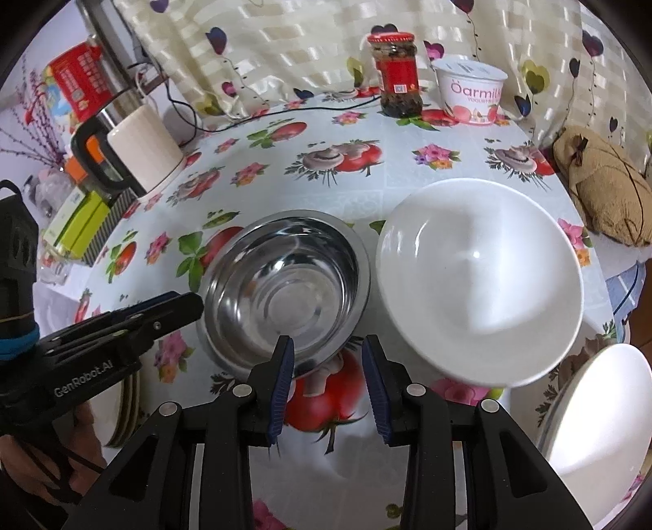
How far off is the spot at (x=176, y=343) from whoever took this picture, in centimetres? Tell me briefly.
The range from the camera to the spot at (x=176, y=343) is 20.6 cm.

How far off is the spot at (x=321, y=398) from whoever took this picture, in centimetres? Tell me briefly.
The range from the camera to the spot at (x=321, y=398) is 15.2 cm.

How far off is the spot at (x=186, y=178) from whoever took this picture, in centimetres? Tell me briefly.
The range from the camera to the spot at (x=186, y=178) is 39.2 cm.

